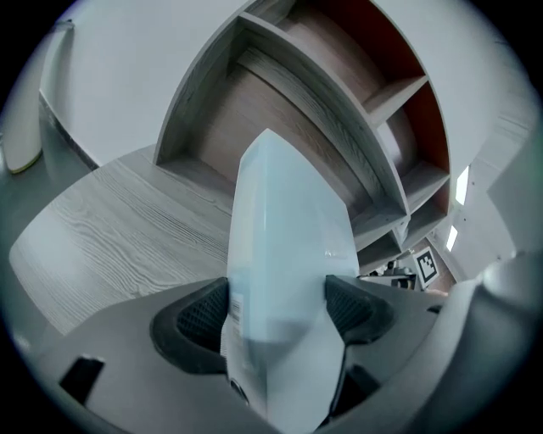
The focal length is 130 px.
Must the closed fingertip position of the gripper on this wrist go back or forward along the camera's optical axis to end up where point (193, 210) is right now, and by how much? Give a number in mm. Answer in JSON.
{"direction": "forward", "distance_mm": 125}

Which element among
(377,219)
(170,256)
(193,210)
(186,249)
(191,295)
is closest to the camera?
(191,295)

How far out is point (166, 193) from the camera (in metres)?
0.208

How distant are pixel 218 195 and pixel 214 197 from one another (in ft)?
0.061

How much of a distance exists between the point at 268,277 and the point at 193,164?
14.78 inches

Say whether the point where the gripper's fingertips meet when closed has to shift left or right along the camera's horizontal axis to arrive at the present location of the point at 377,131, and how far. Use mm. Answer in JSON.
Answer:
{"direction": "right", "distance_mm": 185}

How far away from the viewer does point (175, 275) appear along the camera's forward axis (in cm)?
14.5

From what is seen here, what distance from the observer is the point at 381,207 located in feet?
1.261

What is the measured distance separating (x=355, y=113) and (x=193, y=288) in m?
0.321

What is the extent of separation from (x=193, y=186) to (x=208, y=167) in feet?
0.367

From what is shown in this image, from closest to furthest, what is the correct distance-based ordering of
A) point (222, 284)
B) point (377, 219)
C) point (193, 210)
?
point (222, 284) < point (193, 210) < point (377, 219)

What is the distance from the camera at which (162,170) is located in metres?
0.225

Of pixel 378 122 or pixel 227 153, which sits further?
pixel 227 153

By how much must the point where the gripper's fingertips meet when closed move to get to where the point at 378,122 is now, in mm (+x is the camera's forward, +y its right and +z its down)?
(52, 185, -226)

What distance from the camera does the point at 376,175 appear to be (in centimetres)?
33.3

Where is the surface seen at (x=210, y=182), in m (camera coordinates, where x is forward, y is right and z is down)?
(0.318, -0.168, -0.091)

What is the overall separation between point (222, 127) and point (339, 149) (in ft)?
1.065

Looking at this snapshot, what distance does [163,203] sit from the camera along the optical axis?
0.193 m

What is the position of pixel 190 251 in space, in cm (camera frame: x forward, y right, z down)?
(18.4, -13.5, 5.7)

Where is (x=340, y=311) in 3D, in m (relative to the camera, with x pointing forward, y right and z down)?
(0.064, 0.042, 0.059)

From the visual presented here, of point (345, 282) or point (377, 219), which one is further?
point (377, 219)

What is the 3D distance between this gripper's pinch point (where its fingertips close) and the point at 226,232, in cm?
18.6

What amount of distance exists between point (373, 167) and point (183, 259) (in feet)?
1.648

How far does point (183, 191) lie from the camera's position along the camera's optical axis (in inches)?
9.50

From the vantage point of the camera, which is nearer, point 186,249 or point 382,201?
point 186,249

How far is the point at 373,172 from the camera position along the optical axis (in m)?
0.329

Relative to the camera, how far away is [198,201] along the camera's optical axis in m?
0.254
